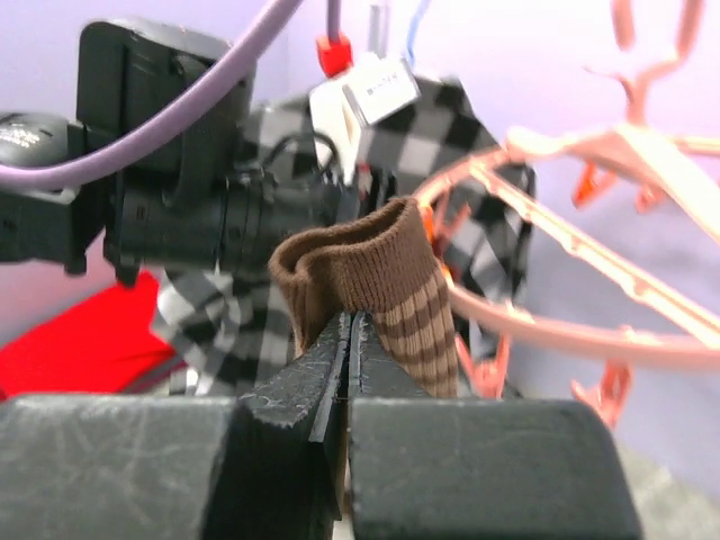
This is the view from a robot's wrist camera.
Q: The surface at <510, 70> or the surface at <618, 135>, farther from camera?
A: The surface at <510, 70>
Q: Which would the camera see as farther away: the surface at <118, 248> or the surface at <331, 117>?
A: The surface at <331, 117>
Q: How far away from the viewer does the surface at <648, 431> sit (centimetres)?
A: About 59.8 centimetres
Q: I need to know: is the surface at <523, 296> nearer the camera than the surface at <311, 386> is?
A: No
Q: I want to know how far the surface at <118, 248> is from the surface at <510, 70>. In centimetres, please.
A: About 52.6 centimetres
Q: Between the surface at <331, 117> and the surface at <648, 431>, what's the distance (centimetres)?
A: About 61.5 centimetres
